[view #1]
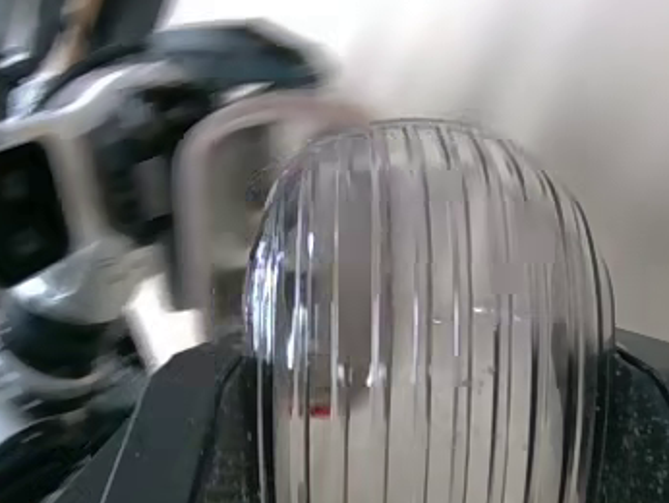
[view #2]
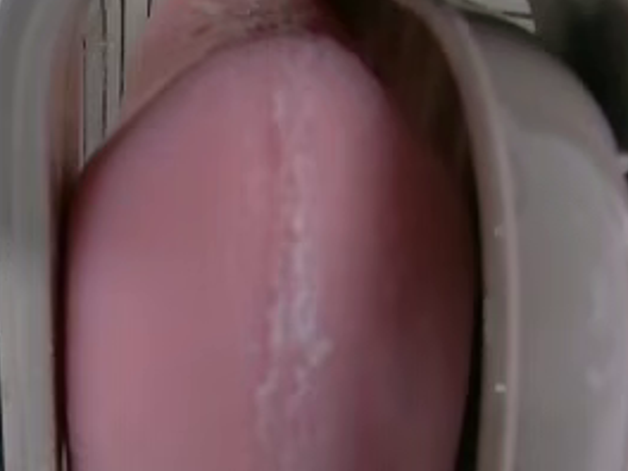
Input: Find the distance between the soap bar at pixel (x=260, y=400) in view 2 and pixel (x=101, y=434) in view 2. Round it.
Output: 0.01 metres
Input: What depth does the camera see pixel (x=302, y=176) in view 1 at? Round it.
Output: 0.09 metres
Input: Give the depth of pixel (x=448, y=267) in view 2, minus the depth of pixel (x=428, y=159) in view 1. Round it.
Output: -0.03 metres
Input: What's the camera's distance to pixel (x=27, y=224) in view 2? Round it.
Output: 0.06 metres
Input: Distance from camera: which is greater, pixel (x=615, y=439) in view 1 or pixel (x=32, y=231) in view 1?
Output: pixel (x=32, y=231) in view 1
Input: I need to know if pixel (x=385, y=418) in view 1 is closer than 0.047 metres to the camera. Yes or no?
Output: no
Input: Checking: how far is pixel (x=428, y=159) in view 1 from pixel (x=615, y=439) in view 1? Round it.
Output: 0.04 metres
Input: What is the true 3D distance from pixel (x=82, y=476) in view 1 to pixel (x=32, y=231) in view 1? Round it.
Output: 0.18 metres
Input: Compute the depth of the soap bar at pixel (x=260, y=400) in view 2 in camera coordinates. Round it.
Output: 0.05 metres
